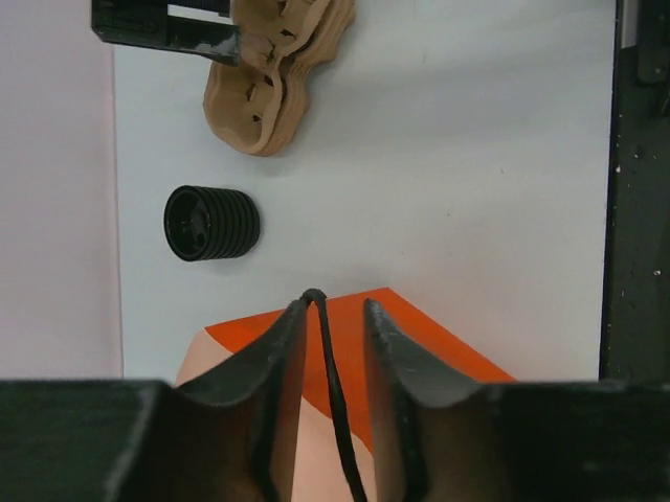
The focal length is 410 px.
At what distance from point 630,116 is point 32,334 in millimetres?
794

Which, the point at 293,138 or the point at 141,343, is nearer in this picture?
the point at 293,138

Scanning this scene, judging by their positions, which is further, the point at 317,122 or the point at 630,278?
the point at 317,122

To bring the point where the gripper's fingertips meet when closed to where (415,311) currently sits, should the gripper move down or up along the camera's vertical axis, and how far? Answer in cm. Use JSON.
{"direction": "down", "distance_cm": 4.2}

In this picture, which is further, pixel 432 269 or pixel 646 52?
pixel 432 269

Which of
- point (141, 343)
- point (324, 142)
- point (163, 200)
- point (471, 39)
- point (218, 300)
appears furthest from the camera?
point (141, 343)

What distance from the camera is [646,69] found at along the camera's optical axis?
1.056 feet

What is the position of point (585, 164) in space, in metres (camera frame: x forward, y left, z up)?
(0.352, -0.215, 0.078)

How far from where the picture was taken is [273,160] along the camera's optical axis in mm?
520

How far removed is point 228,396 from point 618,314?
382mm

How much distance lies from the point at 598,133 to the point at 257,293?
1.368ft

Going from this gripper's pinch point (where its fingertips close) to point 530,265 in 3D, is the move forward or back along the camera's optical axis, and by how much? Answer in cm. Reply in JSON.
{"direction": "forward", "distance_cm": 23.0}

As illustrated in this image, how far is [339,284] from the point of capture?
19.02 inches

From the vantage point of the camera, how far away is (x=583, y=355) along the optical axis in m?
0.361

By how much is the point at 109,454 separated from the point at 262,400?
0.136 feet

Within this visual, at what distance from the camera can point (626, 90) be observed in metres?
0.334

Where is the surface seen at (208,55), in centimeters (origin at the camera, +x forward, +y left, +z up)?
(33.0, 10.5, 16.1)

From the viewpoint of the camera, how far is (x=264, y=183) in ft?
1.736

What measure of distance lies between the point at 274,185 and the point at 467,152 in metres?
0.240

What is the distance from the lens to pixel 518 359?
15.31 inches

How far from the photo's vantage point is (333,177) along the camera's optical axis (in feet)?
1.570

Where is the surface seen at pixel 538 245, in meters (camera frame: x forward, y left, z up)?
(0.375, -0.184, 0.008)

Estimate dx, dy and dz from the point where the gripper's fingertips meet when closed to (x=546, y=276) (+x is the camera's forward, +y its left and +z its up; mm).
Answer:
(224, -193, -3)

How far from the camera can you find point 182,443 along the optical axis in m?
0.045

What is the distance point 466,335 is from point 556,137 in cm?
20.4

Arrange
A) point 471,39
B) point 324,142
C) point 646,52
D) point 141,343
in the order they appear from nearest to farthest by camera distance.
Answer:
point 646,52 → point 471,39 → point 324,142 → point 141,343

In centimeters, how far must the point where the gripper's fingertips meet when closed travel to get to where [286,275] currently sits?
37.7
